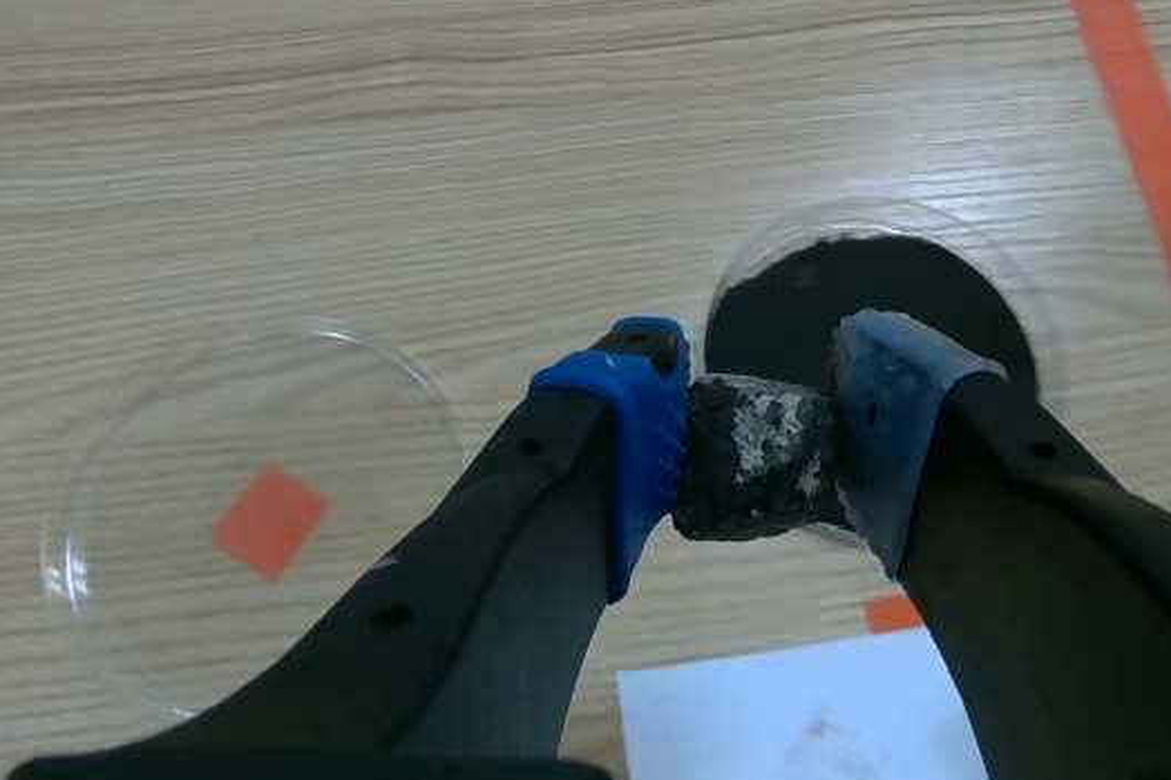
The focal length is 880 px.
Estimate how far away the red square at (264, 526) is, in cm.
18.9
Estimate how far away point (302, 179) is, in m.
0.239
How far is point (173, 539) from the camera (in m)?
0.201
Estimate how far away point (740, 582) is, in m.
0.203
